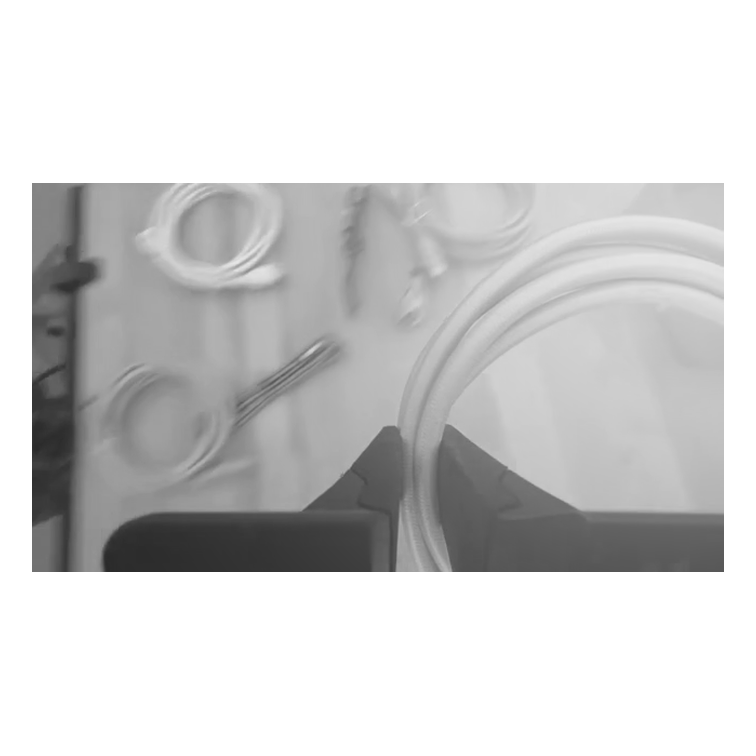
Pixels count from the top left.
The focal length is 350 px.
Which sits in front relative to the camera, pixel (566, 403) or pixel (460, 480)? pixel (460, 480)
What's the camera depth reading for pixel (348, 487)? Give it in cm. 6.6 cm
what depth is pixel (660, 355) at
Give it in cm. 32.7 cm
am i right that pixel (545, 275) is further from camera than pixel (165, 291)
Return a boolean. false
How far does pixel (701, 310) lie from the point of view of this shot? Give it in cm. 9.3 cm
